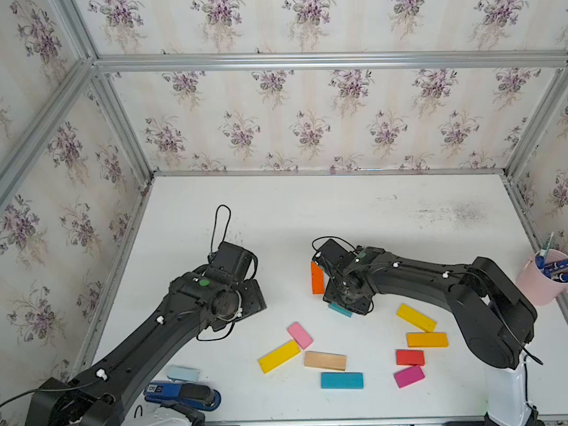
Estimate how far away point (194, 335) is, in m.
0.559
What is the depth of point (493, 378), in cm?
58.7
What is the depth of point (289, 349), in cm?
87.1
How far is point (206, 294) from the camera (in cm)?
57.8
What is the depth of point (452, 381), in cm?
83.4
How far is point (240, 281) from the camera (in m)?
0.682
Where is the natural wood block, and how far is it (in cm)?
(318, 360), 85.6 cm
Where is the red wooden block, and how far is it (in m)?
(415, 356), 0.855 m
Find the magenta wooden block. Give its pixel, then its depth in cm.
(409, 375), 83.5 cm
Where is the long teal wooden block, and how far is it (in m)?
(328, 380), 0.824 m
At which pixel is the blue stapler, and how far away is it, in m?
(208, 398), 0.799 m
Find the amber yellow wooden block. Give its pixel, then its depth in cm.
(413, 339), 88.8 cm
